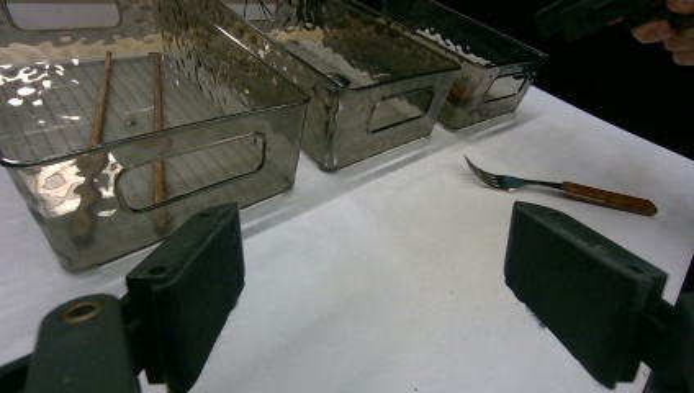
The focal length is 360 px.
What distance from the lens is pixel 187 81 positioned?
359mm

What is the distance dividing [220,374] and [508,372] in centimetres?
15.5

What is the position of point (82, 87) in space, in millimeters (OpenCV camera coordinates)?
(-235, -97, 313)

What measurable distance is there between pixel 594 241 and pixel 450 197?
0.234m

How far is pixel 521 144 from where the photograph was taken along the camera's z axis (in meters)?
0.412

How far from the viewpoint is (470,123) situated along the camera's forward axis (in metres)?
0.413

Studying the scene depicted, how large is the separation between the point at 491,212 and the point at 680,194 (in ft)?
0.903

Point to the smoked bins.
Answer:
(246, 105)

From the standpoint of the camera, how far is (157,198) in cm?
23.0

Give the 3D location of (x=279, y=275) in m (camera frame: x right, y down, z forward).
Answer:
(-0.041, 0.048, 0.215)

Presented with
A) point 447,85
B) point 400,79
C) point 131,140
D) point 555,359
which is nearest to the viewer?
point 131,140

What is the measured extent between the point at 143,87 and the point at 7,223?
176 mm

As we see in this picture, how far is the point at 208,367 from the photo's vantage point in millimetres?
169

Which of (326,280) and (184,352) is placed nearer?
(184,352)

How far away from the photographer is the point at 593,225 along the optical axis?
0.323m

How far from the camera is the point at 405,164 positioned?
33.2cm

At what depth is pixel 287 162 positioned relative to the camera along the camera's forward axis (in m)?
0.249

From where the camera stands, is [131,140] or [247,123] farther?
[247,123]
